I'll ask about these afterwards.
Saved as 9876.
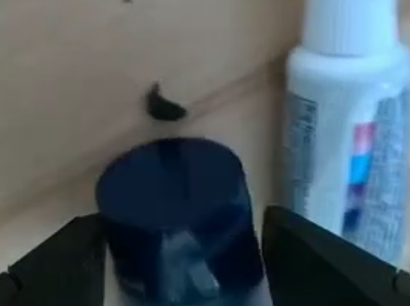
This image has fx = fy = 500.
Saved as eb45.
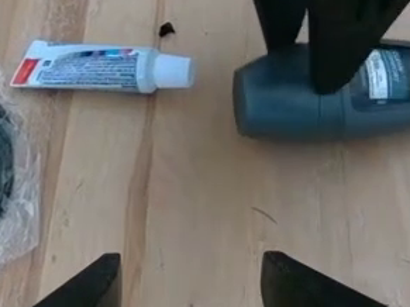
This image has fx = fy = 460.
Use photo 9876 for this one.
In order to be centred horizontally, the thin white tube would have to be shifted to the left.
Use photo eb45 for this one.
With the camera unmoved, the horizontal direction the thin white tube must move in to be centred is right.
